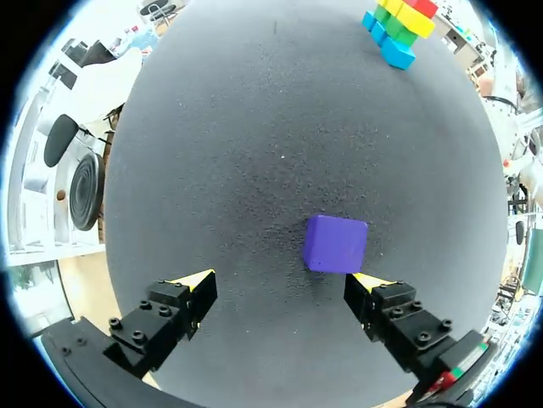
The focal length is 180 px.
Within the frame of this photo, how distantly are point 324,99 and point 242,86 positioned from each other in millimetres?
73

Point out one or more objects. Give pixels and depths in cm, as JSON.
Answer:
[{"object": "purple cube", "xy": [337, 243], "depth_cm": 9.4}]

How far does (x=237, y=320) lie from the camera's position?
0.391ft

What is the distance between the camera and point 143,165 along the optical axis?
125mm

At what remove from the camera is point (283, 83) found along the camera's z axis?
0.427ft

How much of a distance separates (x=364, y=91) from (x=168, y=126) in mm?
186

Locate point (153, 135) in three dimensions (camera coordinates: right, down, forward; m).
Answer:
(-0.117, -0.067, 0.126)

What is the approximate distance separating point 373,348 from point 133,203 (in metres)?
0.268

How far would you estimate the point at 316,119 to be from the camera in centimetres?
12.8

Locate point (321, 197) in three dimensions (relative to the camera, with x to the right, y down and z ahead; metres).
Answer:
(0.030, -0.007, 0.125)

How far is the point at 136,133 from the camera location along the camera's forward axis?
126mm

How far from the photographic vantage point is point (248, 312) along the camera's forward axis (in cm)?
12.0

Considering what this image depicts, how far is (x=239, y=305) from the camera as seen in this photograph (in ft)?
0.393

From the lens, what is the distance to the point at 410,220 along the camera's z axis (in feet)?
0.410

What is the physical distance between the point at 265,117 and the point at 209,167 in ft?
0.192
